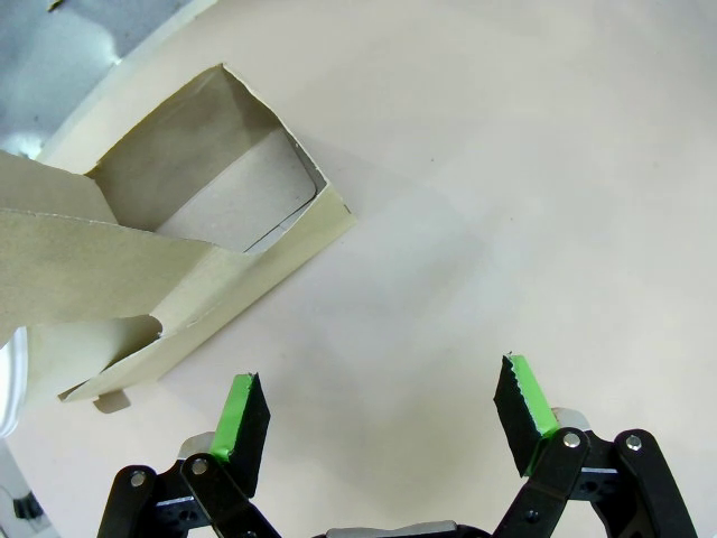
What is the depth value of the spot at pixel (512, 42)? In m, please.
0.234

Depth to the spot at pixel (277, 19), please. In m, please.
0.256

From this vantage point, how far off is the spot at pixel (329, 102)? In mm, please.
248

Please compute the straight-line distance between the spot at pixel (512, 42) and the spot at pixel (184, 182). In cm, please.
23.7

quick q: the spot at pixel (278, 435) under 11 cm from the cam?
nope

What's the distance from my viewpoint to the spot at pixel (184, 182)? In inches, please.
9.2

